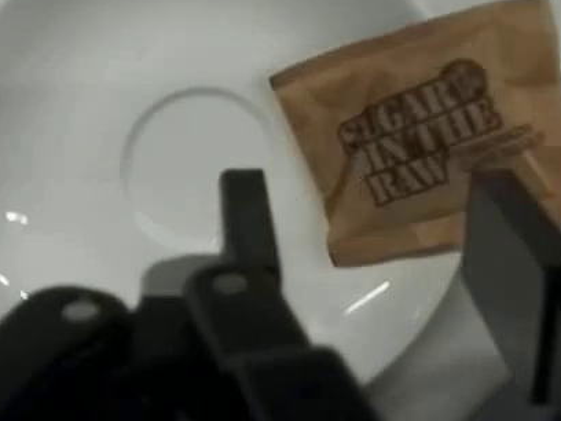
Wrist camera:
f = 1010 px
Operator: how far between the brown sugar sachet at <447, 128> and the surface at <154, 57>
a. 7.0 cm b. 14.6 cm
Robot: a
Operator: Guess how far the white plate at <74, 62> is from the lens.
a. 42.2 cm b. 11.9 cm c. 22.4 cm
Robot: c
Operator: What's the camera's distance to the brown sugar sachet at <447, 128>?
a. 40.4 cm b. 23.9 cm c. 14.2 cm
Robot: b
